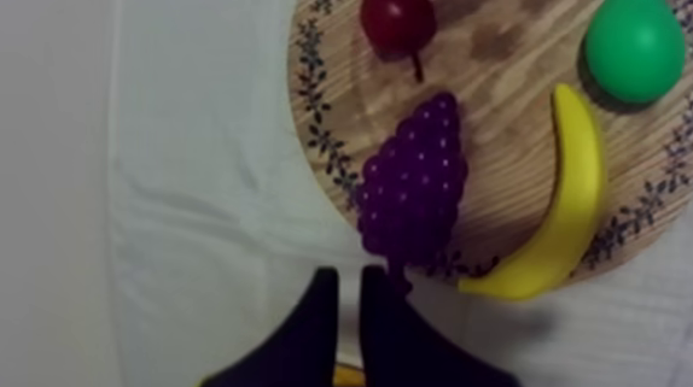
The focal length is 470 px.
(1) Quick one: how much further out is the spot at pixel <207, 10> than the spot at pixel <539, 128>?
Solution: 0.093 m.
(2) Quick one: how much further out is the spot at pixel <205, 144> than the spot at pixel <586, 113>?
Solution: 0.153 m.
(3) Quick one: how much further out is the spot at pixel <150, 47> than the spot at pixel <506, 239>?
Solution: 0.109 m.
(4) What is the direct line distance between the spot at pixel <207, 10> and the spot at pixel <539, 128>?
Solution: 0.307 m.
(5) Where along the depth axis is the spot at pixel <225, 193>, counting from the camera?
Solution: 0.417 m.
(6) Please determine how far apart the spot at pixel <205, 144> and the spot at pixel <225, 193> are.
Solution: 0.050 m.
